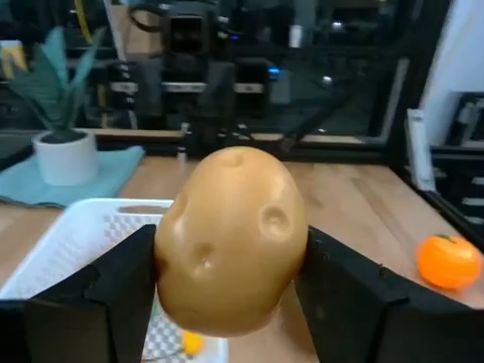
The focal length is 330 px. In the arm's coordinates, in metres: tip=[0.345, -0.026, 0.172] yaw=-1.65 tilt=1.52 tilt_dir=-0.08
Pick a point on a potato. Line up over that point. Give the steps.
Potato: at (231, 239)
Going straight down, the gripper lands at: (226, 241)
Offset right in the picture ≈ -0.002 m
Offset up in the picture ≈ -0.024 m
Picture right, in the arm's axes = (cos(yaw), sin(yaw)) = (cos(-1.65), sin(-1.65)) = (-0.079, -0.997)
Picture up, in the arm's axes = (-sin(yaw), cos(yaw)) = (0.997, -0.079)
Move = offset right × picture right + offset up × picture up = -0.002 × (-0.079, -0.997) + (-0.024) × (0.997, -0.079) = (-0.024, 0.004) m
Target = tip + move = (0.345, -0.026) + (-0.024, 0.004) = (0.321, -0.022) m
Distance to move = √((-0.024)² + 0.004²) = 0.024 m
Lined up already (within 0.02 m)? 0.024 ≥ 0.02, so no
